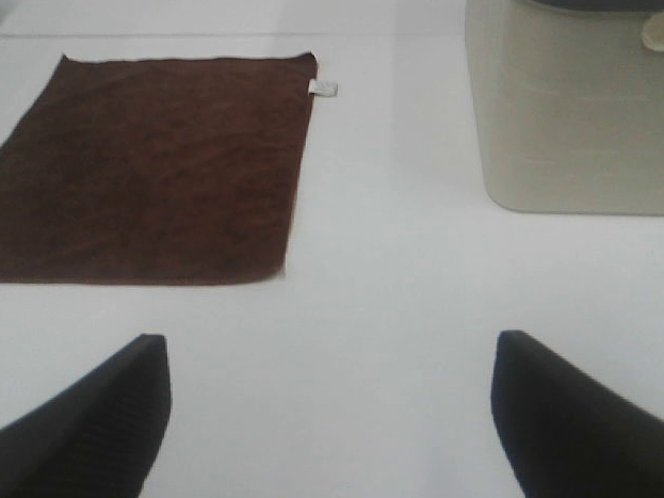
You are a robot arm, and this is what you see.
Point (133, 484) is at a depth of 102 mm.
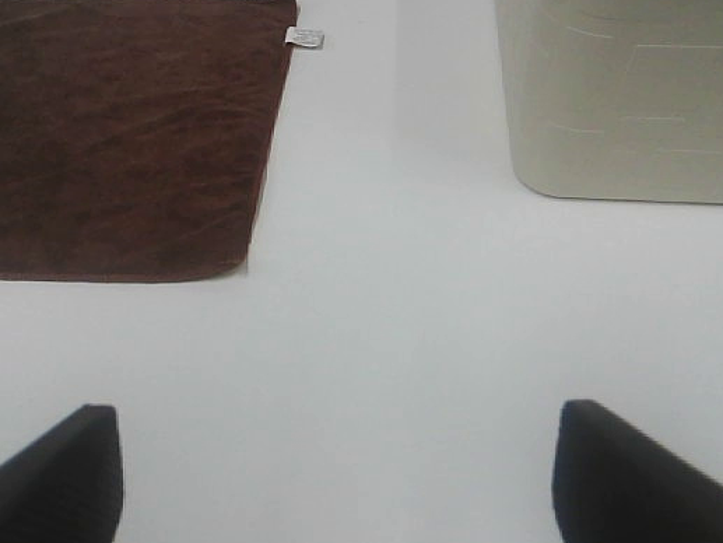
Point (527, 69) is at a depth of 435 mm.
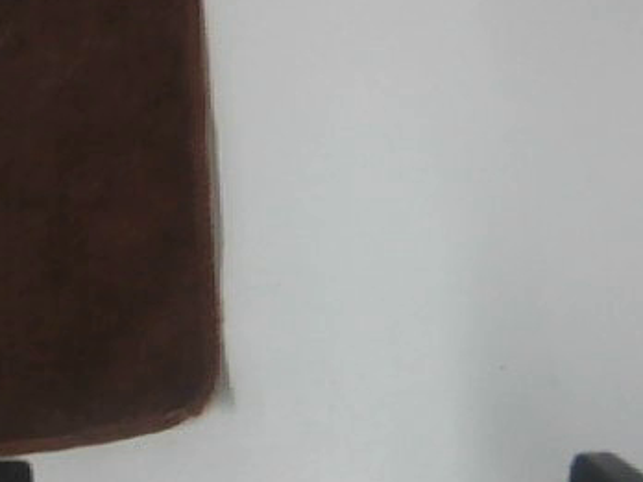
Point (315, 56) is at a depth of 309 mm.
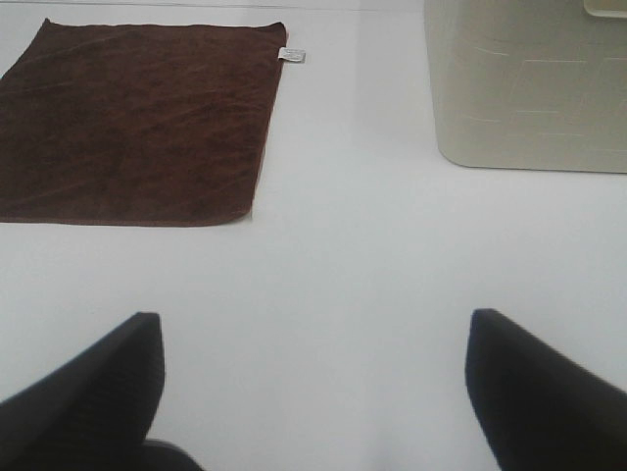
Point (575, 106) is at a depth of 404 mm.
